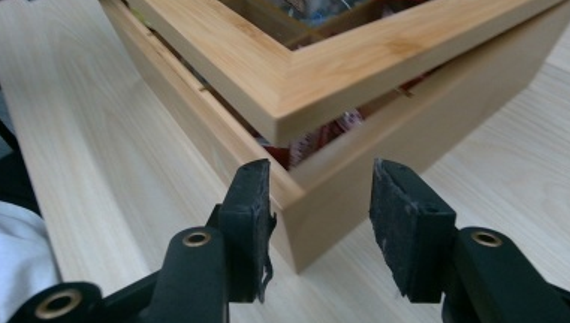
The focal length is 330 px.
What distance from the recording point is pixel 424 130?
159 millimetres

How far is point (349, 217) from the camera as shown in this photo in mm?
170

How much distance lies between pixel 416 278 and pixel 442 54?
0.315 feet

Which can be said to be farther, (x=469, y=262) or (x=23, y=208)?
(x=23, y=208)

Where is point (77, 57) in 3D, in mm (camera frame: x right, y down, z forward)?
(-208, -104, 329)

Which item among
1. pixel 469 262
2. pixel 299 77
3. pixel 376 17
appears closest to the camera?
pixel 469 262

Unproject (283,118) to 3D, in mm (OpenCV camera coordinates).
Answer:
(0, -13, 99)

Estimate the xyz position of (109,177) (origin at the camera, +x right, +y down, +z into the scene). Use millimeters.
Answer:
(-124, 11, 232)

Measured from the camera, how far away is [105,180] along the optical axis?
23.1cm

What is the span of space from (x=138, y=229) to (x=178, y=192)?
3.3 cm

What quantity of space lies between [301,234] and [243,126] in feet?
0.179

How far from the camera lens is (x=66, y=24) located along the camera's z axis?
372 millimetres

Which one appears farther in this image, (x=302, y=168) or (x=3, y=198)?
(x=3, y=198)

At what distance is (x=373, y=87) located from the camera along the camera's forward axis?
0.116 metres

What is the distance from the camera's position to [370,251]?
0.180 m

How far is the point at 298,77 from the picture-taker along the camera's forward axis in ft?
0.364

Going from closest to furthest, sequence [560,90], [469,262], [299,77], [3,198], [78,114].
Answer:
1. [469,262]
2. [299,77]
3. [560,90]
4. [78,114]
5. [3,198]

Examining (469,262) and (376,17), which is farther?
(376,17)

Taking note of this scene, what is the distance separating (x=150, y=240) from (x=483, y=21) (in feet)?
0.681

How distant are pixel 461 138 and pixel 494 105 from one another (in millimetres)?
32

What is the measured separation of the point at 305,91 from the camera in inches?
4.16

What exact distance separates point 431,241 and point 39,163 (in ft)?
0.917

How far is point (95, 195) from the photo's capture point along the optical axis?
8.82 inches
